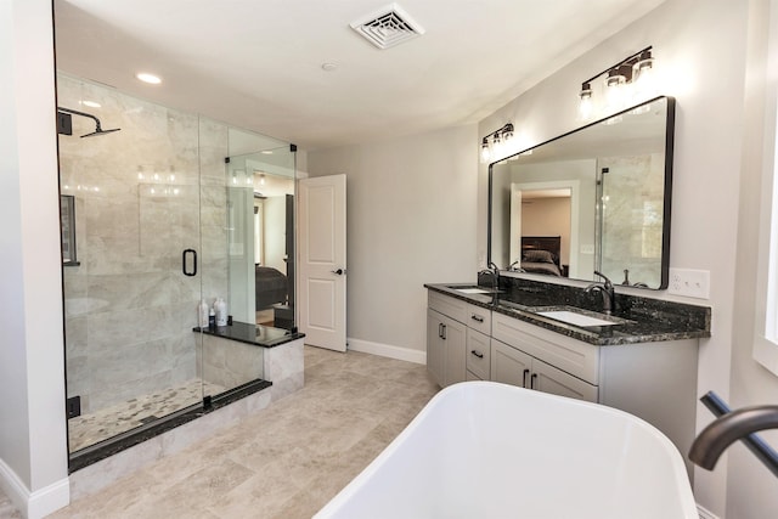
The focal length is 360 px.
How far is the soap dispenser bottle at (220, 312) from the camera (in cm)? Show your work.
Edges: (219, 297), (222, 326)
Actual size: about 26.3 cm
Size in the image = sqrt((222 - 219)^2 + (326 - 297)^2) = 29 px
Distance = focal length * actual size / size in the image = 360 * 26.3 / 29 = 326.5 cm
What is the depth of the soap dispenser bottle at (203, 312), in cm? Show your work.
Edges: (203, 299), (203, 328)
Actual size: about 25.8 cm
Size in the image = 328 - 299 = 29 px
Distance = focal length * actual size / size in the image = 360 * 25.8 / 29 = 320.3 cm
